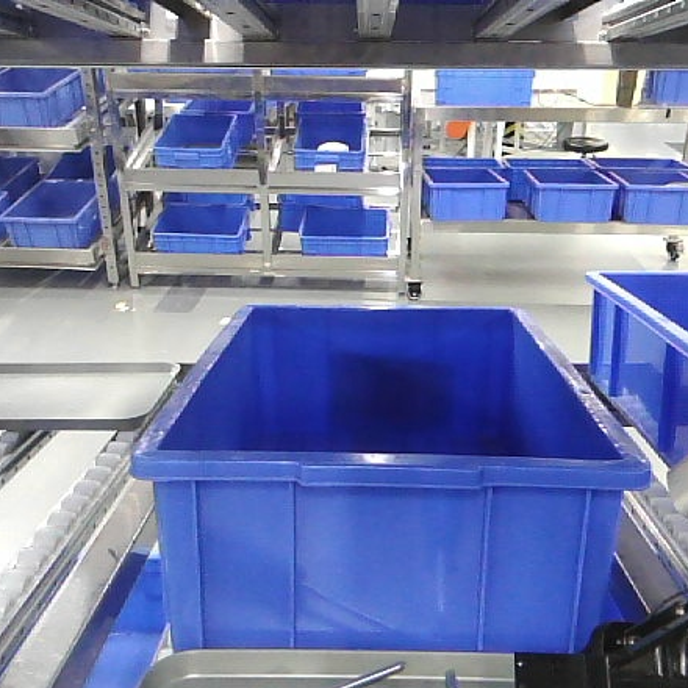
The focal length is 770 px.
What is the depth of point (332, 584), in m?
0.56
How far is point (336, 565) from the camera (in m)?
0.56
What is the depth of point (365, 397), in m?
0.98
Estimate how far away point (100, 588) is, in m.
0.63
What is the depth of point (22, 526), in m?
2.09
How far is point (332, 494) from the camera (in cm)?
53.9
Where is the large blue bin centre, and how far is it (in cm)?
(330, 477), 50.9 cm
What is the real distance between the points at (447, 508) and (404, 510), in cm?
3.1
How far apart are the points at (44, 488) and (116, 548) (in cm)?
172.7
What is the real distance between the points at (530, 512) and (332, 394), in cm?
48.2
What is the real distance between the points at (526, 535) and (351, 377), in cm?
46.7
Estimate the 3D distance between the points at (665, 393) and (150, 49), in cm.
78.7
